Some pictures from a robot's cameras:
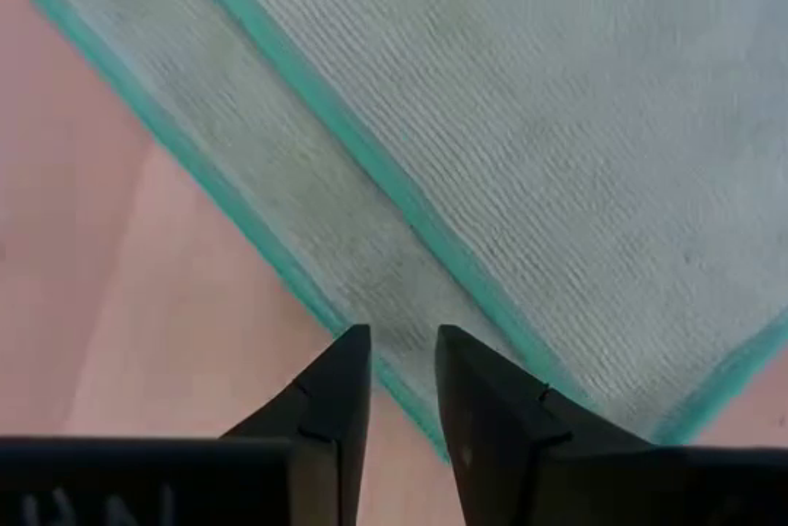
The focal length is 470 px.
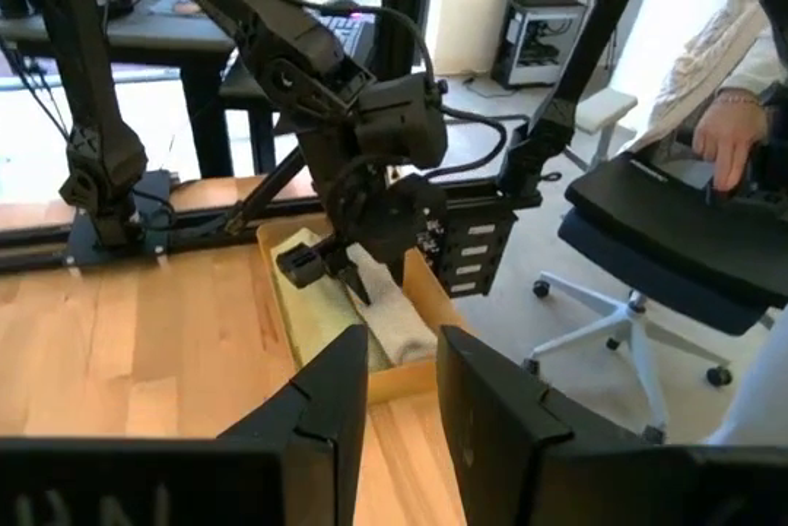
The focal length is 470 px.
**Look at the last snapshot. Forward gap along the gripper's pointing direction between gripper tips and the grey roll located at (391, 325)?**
Approx. 345 millimetres.

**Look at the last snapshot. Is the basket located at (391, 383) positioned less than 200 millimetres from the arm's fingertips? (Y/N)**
N

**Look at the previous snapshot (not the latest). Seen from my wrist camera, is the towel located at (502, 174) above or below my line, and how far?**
Roughly 37 millimetres up.

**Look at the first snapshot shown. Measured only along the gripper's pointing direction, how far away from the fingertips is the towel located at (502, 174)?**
24 millimetres or so.

